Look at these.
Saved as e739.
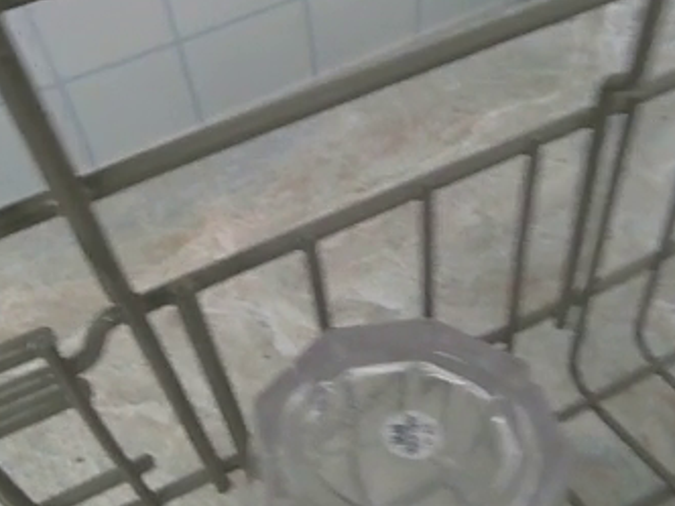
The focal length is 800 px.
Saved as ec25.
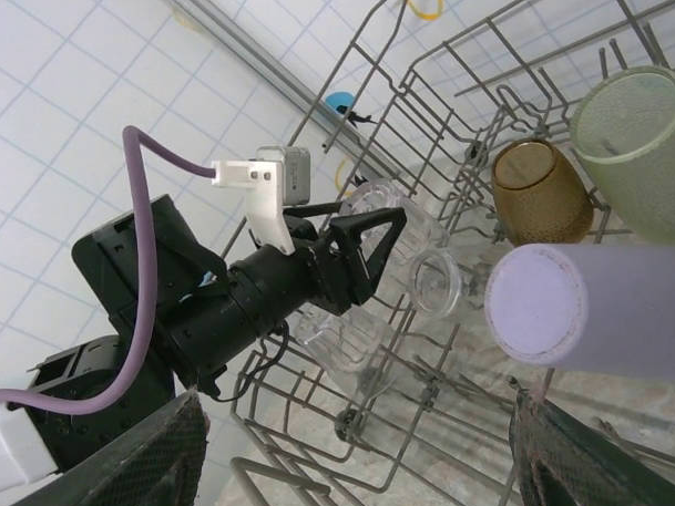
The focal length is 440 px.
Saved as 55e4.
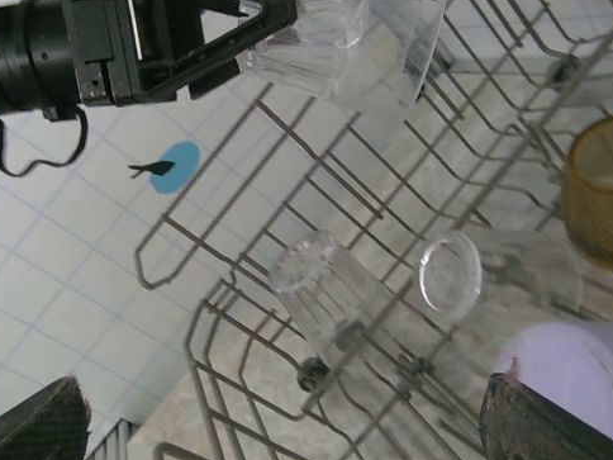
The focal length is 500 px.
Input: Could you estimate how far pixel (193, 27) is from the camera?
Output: 23.6 cm
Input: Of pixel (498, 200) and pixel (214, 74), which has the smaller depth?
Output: Pixel (214, 74)
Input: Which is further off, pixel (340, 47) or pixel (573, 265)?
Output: Pixel (573, 265)
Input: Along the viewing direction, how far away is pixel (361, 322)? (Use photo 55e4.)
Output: 40.4 cm
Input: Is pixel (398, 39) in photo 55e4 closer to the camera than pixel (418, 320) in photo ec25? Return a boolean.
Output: True
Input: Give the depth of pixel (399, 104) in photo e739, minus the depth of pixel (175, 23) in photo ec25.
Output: -23.0 cm
